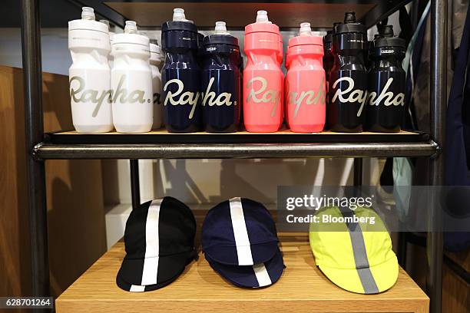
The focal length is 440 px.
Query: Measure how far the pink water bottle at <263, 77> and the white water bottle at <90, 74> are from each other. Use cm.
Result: About 32.9cm.
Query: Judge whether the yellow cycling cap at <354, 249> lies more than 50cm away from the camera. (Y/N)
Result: Y
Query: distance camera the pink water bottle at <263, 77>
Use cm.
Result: That's 84.4cm.
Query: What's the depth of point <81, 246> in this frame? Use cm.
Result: 126.4cm, roughly.
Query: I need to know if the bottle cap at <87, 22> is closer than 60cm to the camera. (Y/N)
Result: N
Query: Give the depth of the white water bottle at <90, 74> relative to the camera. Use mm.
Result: It's roughly 834mm from the lens.
